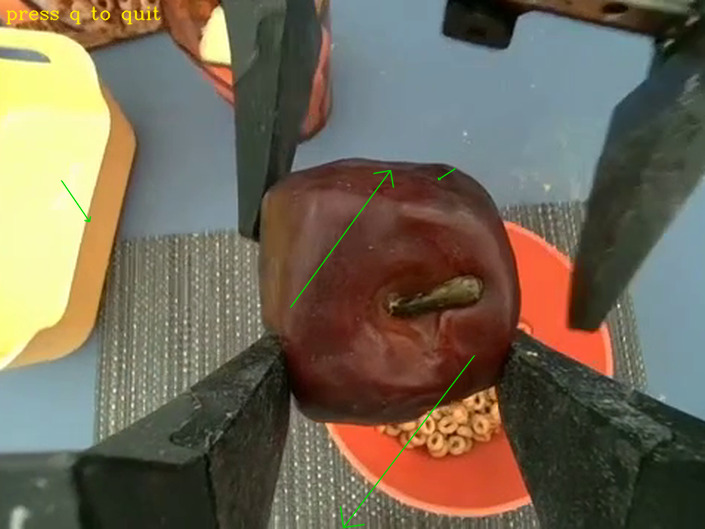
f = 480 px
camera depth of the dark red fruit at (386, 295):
89 millimeters
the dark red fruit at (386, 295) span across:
50 millimeters
